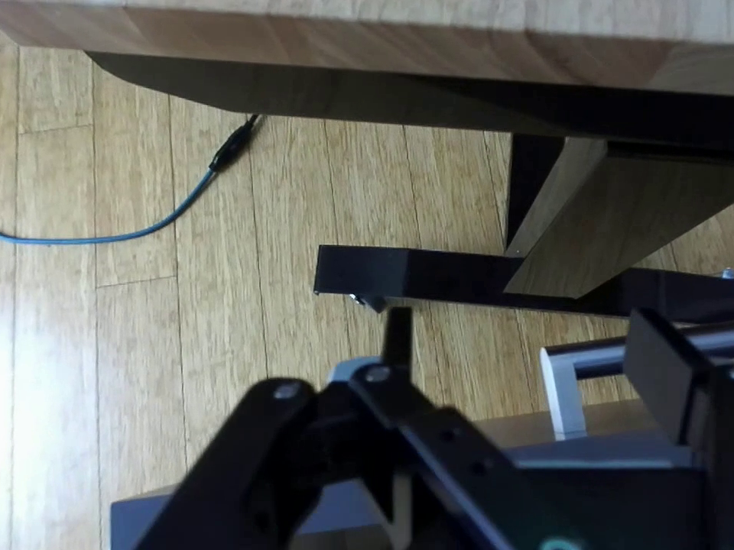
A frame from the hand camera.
Distance of the spot at pixel column 160, row 223 from the lens? Roughly is fine. Spell it out.
=> One thousand thirty-seven millimetres.
The spot at pixel column 179, row 467 — depth? Roughly is fine. Spell it out.
=> Nine hundred forty-one millimetres.
Say whether the wooden tabletop seen at column 410, row 27 is located less than 100 millimetres from the camera that shot this. (yes/no)
=> No.
Not the pixel distance, the real one: how far is the wooden tabletop seen at column 410, row 27 from the spot at pixel column 8, row 49? Roughly is fine. Spell it out.
=> One thousand two hundred thirty-six millimetres.
At what distance from the camera does the spot at pixel column 1, row 92 appear? Roughly is fine. Spell it out.
=> One thousand one hundred twenty-seven millimetres.
Give me the depth of the spot at pixel column 334, row 362. Roughly is fine. Spell it out.
=> Nine hundred forty-seven millimetres.
How far away does the spot at pixel column 494, row 276 sit from the point where this was shot? Roughly is fine. Spell it out.
=> Eight hundred ten millimetres.
